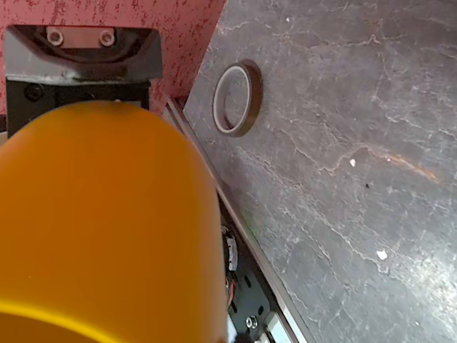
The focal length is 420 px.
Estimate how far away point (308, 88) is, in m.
0.456
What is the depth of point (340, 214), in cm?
39.6
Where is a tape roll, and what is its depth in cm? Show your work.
Position in the image: (241, 68)
Endpoints: (228, 134), (246, 61)
Apparent span = √((246 − 228)² + (134 − 61)²) = 75 px
True span ≈ 9.8 cm
Depth = focal length × true span / apparent span = 420 × 9.8 / 75 = 54.9 cm
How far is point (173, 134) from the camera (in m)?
0.130
